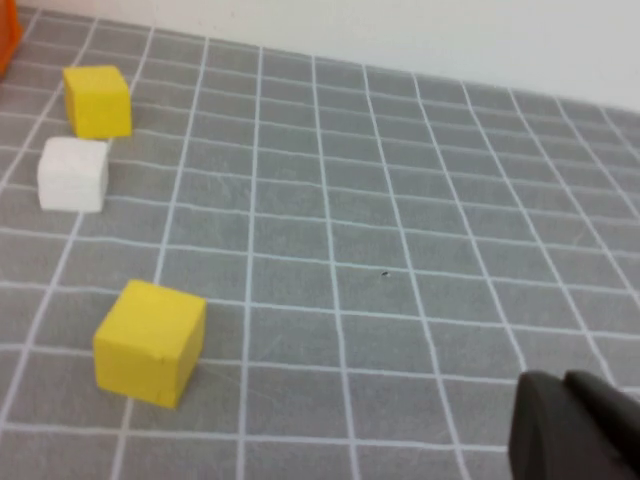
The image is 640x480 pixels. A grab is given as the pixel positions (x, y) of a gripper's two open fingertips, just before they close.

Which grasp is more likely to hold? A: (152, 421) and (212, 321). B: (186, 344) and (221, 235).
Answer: A

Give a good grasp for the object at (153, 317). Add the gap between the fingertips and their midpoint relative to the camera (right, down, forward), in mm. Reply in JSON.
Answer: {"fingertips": [[86, 341], [216, 373]], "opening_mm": 59, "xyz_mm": [-73, 46, 268]}

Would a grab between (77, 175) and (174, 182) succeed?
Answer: No

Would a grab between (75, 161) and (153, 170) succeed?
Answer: No

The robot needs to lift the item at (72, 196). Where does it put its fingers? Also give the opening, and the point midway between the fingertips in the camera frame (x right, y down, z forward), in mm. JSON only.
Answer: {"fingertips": [[24, 180], [127, 188]], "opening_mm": 55, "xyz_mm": [-139, -40, 352]}

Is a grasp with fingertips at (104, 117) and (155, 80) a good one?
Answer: No

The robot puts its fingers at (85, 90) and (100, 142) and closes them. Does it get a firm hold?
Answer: Yes

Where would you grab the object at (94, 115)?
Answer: [[51, 118], [139, 112]]

